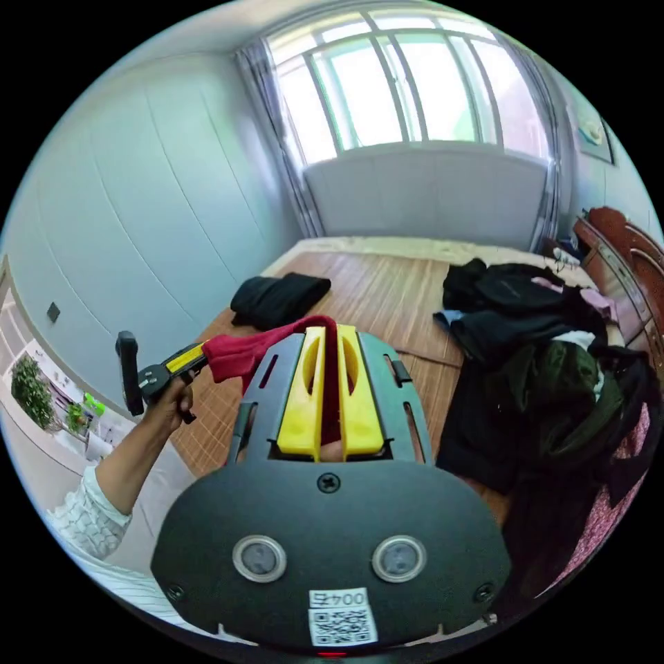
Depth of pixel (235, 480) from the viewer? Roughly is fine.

44 millimetres

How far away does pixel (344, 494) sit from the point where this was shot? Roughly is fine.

43 millimetres

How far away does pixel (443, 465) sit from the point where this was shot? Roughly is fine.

375 millimetres

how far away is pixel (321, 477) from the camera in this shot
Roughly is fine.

47 millimetres

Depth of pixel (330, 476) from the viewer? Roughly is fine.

48 millimetres

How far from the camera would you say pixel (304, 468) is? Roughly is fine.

49 millimetres

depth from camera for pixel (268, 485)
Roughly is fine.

44 millimetres

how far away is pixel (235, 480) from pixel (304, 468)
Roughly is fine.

22 millimetres

